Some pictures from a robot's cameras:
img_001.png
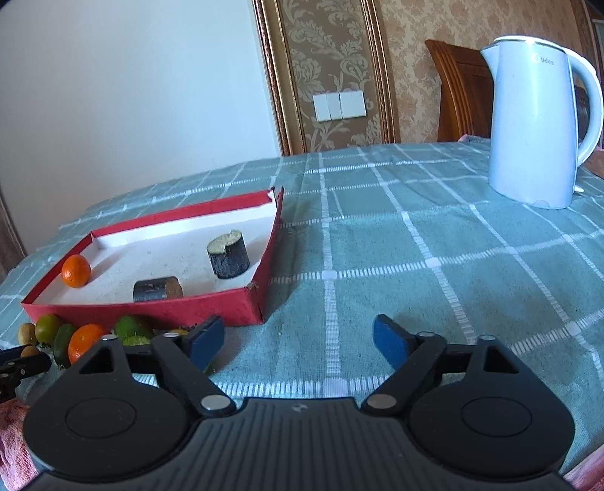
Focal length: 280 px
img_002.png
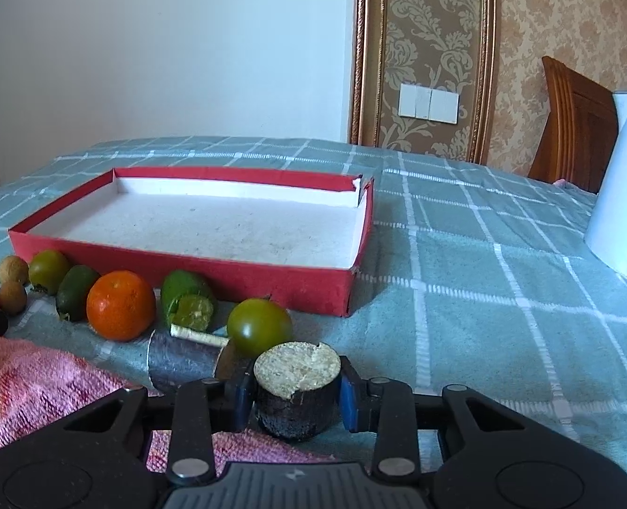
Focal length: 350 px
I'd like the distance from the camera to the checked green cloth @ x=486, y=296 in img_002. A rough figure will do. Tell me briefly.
Somewhere near 0.25 m.
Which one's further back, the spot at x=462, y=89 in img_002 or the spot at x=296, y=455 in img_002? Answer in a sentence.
It would be the spot at x=462, y=89 in img_002.
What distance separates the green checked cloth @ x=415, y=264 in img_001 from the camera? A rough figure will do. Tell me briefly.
Roughly 0.23 m.
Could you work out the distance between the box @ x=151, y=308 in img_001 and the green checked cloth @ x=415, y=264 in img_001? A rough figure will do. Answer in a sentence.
I'd say 0.21 m.
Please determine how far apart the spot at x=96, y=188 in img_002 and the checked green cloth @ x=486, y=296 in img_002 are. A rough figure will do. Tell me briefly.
Around 0.43 m.
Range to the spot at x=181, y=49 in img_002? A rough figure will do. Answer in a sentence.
I'd say 0.80 m.
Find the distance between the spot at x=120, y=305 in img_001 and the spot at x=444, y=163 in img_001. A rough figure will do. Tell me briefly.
approx 0.53 m
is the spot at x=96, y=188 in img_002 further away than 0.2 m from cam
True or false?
true
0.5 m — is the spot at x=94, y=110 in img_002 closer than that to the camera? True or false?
false
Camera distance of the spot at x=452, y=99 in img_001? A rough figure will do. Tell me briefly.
Approximately 0.80 m.
